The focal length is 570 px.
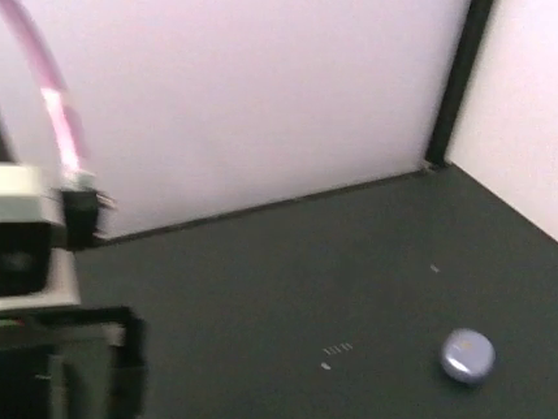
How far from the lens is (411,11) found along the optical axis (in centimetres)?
82.1

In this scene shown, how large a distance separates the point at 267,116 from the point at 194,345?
1.153 feet

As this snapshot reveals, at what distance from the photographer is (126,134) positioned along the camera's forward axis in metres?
0.71

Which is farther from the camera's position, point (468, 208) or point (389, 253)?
point (468, 208)

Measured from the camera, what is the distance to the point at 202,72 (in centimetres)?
71.6

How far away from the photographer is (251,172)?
84.2cm

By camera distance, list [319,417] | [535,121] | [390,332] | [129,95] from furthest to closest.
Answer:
[535,121], [129,95], [390,332], [319,417]

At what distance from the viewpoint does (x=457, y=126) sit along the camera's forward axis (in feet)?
3.14

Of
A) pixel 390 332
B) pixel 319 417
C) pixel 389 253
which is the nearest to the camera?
pixel 319 417

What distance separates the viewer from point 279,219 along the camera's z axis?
794 millimetres

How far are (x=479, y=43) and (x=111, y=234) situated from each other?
607 mm

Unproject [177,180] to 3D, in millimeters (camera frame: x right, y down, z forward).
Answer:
(-144, -41, 787)

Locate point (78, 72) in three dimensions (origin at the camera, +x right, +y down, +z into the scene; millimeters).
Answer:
(-234, -160, 642)

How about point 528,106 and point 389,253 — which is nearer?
point 389,253

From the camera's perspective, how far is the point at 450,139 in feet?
3.19

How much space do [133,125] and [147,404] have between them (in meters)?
0.35

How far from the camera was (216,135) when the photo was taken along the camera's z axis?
30.62 inches

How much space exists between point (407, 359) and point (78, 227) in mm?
508

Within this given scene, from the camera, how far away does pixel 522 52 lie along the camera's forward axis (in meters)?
0.82

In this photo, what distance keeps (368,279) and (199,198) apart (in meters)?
0.27

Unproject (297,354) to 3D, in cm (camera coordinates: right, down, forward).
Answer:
(1.8, 15.6, 60.3)

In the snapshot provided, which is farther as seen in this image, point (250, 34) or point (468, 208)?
point (468, 208)

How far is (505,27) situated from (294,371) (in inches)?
22.72
